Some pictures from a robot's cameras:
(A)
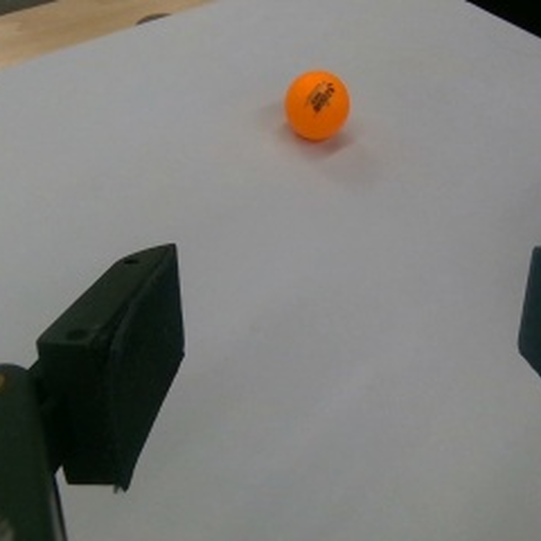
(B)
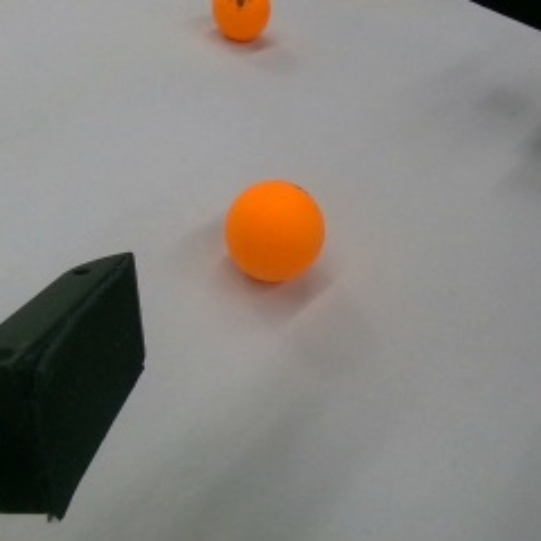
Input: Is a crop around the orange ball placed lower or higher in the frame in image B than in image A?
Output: lower
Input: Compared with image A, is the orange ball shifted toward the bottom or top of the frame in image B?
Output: bottom
